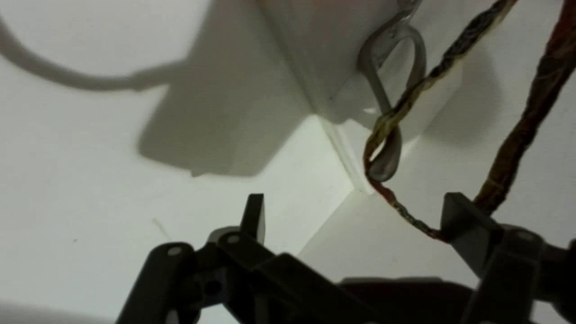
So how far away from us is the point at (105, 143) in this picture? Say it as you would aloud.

Thirteen centimetres

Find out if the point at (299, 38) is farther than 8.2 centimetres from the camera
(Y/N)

Y

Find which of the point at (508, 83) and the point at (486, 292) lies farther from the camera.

The point at (508, 83)

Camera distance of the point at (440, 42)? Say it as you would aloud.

Twenty-four centimetres

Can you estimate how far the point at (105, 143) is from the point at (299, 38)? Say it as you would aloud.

Ten centimetres

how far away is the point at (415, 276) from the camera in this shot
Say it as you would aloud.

Twenty-four centimetres

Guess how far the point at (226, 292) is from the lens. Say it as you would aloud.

Twelve centimetres

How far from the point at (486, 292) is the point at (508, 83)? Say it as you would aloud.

Twenty-six centimetres

